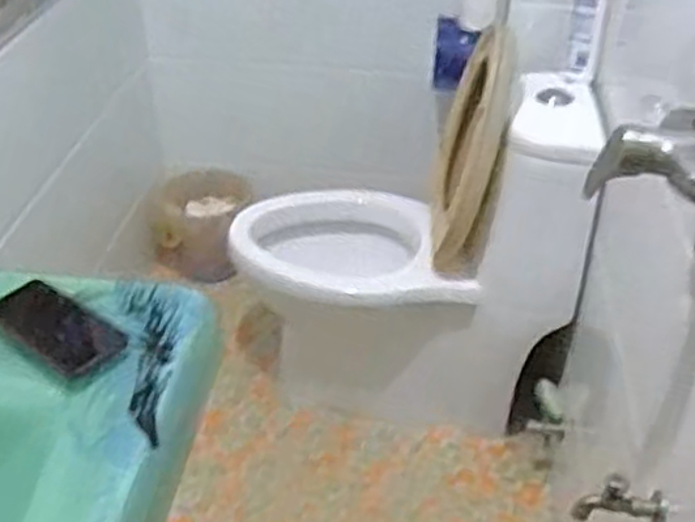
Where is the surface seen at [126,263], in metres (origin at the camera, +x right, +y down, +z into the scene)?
(-0.557, 0.007, 2.156)

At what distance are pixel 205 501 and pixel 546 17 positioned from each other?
1193 millimetres

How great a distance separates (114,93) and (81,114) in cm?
10.6

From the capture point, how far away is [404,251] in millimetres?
1844

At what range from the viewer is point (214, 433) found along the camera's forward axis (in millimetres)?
1887

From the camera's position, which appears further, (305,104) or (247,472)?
(305,104)

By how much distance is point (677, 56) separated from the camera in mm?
1562

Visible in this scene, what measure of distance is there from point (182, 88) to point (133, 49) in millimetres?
175

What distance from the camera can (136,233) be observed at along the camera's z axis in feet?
7.078

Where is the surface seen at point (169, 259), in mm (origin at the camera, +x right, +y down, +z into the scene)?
(-463, -3, 2221)

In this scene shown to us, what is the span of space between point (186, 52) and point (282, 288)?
75.9cm

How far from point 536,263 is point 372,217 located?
1.168 ft

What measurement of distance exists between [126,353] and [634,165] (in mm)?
555

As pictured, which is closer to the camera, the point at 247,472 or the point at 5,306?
the point at 5,306

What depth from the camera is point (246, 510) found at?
173.2 cm

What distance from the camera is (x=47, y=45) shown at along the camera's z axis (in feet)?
6.614

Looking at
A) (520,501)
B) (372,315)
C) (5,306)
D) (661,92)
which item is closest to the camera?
(5,306)

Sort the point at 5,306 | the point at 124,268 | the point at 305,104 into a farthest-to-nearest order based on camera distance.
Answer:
the point at 305,104 → the point at 124,268 → the point at 5,306

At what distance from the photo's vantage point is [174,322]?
962 millimetres

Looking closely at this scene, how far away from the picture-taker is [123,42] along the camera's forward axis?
216.4cm

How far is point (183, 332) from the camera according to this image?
37.56 inches

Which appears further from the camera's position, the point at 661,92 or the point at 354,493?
the point at 354,493

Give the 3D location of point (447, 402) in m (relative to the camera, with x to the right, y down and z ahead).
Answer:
(0.226, 0.320, 1.931)
